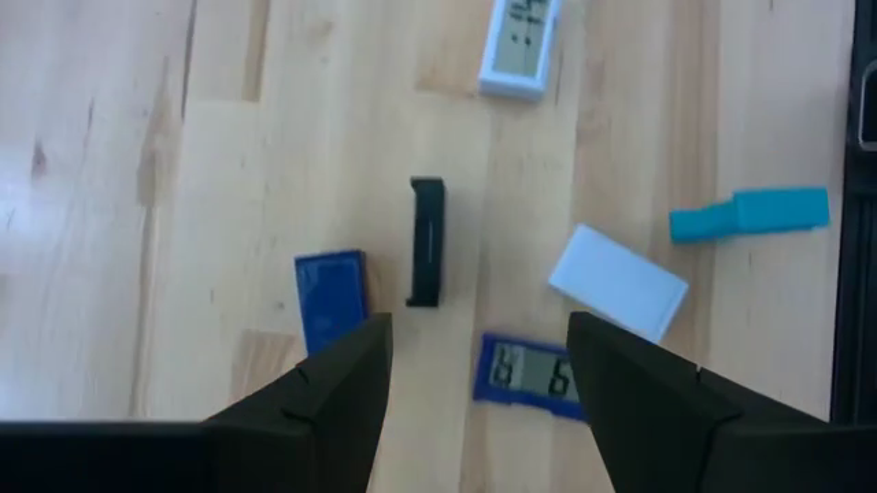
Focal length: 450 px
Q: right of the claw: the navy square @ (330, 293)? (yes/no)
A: no
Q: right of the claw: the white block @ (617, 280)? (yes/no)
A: yes
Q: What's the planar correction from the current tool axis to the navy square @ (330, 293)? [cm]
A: left: 6.5 cm, down: 3.8 cm
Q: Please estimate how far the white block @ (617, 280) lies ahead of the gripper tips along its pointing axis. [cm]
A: 10.0 cm
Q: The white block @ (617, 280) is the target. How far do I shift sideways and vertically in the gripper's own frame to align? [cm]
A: right: 7.4 cm, down: 3.1 cm
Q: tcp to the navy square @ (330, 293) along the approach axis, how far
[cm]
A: 10.0 cm
